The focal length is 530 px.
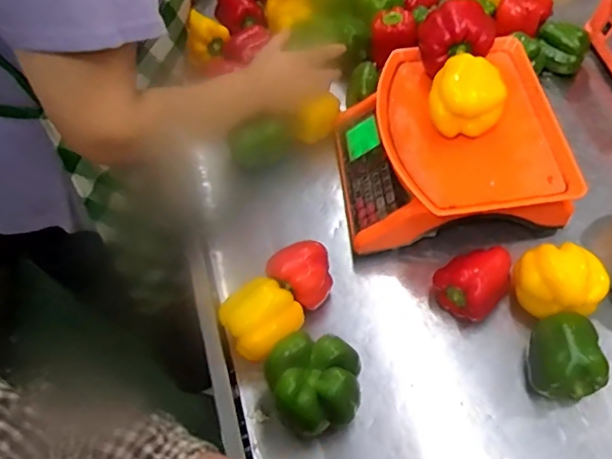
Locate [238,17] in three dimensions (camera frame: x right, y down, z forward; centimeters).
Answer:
(-12.2, -39.0, 99.5)

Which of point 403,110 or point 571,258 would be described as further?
point 403,110

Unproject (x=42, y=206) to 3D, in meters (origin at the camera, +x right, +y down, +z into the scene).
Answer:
(-0.369, -0.032, 0.782)

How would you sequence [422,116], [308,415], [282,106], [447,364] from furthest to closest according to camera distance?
[282,106], [422,116], [447,364], [308,415]

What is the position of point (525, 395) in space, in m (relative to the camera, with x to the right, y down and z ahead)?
(0.259, 0.196, 0.607)

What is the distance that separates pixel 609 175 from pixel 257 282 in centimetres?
54.5

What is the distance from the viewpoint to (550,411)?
596mm

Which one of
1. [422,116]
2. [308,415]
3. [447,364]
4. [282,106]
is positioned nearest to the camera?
[308,415]

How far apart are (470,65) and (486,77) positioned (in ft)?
0.084

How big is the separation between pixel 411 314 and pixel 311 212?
0.211m

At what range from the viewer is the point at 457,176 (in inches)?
25.60

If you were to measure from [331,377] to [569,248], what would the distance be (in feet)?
1.041

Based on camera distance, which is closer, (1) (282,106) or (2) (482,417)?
(2) (482,417)

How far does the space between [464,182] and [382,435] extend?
316 millimetres

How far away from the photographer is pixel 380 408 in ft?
2.030

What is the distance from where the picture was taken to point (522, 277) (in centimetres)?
61.7

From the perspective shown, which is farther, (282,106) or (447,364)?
(282,106)

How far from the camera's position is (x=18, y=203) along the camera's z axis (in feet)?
2.585

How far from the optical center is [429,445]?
59.3 centimetres

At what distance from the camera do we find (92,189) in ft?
2.593

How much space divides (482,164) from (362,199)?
0.171m

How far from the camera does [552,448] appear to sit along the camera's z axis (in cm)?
57.5

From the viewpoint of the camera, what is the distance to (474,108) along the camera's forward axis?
2.073ft
